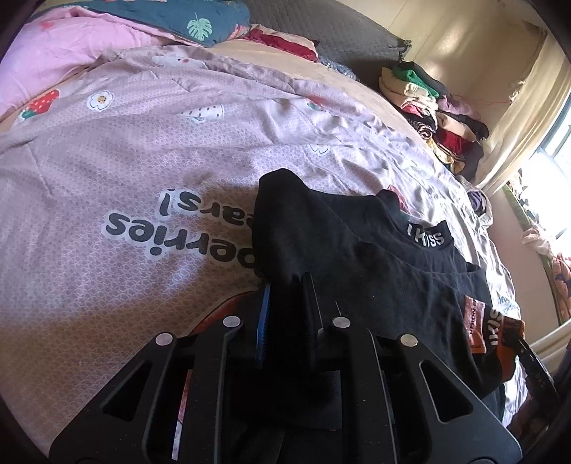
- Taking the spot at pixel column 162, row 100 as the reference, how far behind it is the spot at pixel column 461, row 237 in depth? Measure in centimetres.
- 12.7cm
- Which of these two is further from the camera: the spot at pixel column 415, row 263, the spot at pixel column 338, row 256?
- the spot at pixel column 415, row 263
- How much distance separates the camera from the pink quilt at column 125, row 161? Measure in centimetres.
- 13.7cm
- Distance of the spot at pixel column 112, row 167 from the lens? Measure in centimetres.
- 12.8cm
